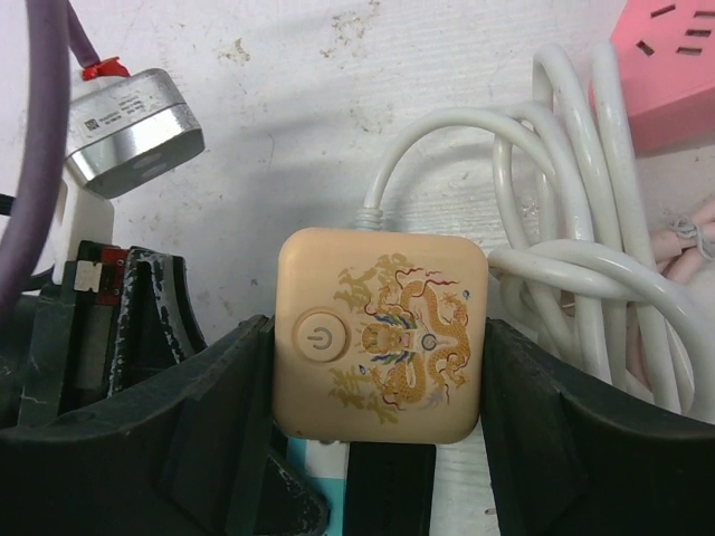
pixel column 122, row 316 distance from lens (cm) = 15.2
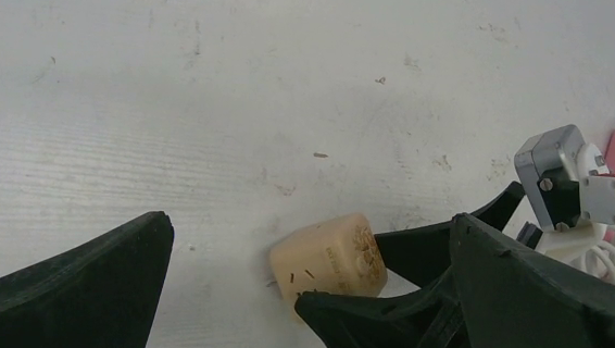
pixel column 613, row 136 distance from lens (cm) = 52.2
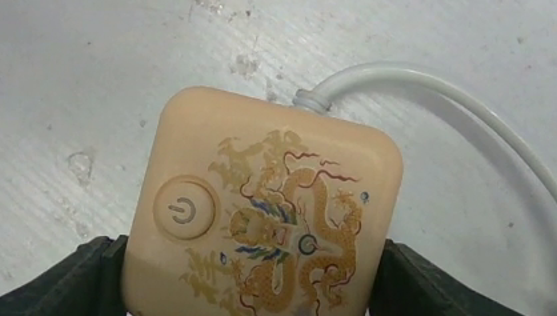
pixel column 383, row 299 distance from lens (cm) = 12.0
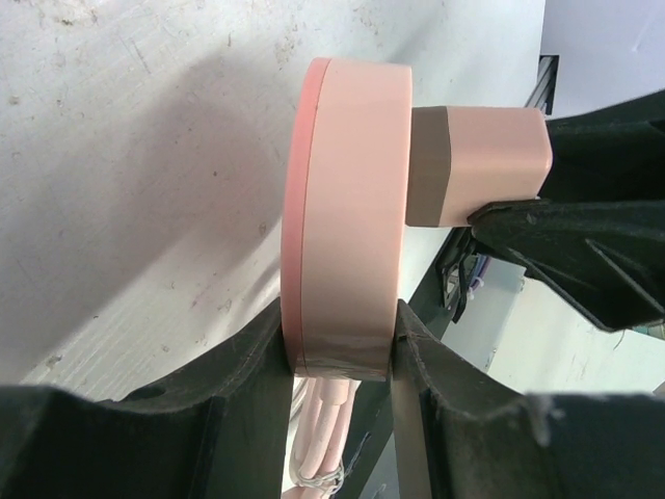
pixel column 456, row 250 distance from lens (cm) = 45.0
